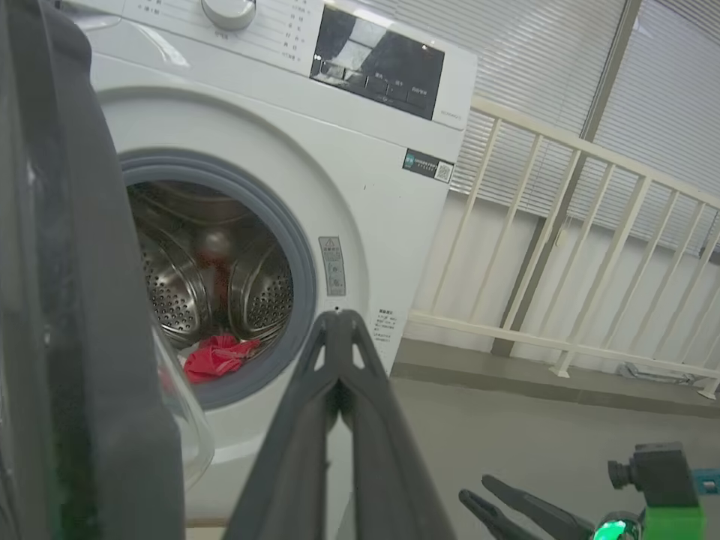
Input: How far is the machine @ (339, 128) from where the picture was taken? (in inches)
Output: Roughly 16.0 inches.
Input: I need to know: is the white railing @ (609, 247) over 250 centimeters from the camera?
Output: Nope.
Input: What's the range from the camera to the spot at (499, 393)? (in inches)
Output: Roughly 55.8 inches.
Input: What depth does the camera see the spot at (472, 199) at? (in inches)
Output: Roughly 50.5 inches.
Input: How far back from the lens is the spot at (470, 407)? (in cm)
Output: Roughly 126.9 centimeters.
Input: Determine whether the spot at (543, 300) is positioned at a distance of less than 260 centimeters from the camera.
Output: Yep.
